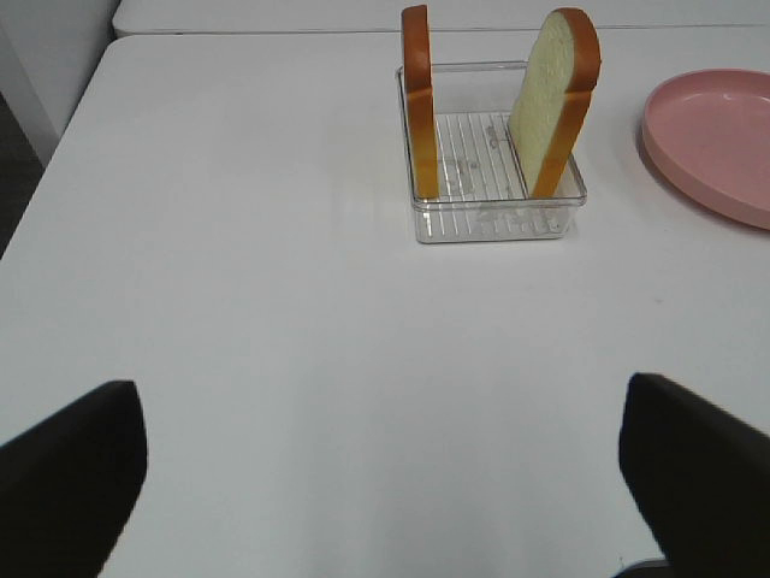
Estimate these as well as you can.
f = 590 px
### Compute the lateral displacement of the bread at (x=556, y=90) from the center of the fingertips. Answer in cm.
right: 13.8 centimeters

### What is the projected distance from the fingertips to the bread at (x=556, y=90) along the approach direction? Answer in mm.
369 millimeters

